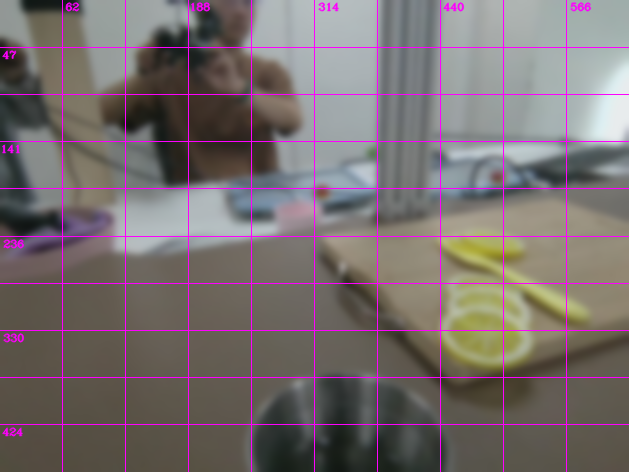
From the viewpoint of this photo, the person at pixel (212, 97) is 1.388 metres away.
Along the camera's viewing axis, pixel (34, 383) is 0.305 metres out.
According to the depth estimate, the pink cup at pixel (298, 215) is 0.733 metres from the camera.
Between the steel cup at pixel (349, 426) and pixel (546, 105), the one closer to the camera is the steel cup at pixel (349, 426).
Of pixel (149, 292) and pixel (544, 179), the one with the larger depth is pixel (544, 179).
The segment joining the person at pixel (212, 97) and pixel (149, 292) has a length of 1.091 metres.
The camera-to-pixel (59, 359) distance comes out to 0.329 metres.
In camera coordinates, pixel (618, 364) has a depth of 0.306 metres.
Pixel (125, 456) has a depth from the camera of 0.247 metres.
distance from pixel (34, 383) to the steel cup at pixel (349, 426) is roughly 0.213 metres
